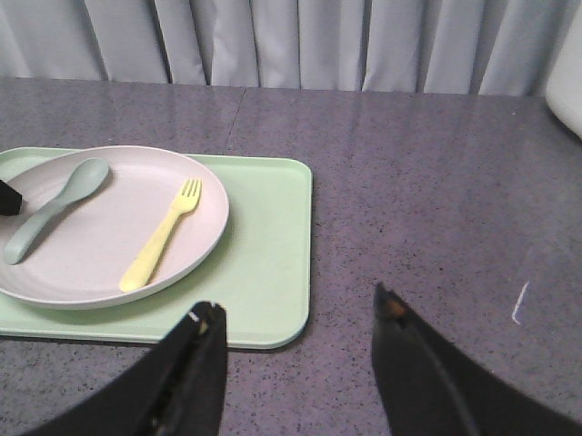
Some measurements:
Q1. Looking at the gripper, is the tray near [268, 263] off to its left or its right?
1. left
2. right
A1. 1

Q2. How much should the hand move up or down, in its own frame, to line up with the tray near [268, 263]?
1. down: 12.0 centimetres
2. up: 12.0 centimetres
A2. 1

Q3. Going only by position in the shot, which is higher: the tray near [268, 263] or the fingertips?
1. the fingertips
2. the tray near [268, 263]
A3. 2

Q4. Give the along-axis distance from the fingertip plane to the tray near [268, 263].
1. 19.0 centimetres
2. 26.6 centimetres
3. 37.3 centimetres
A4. 2

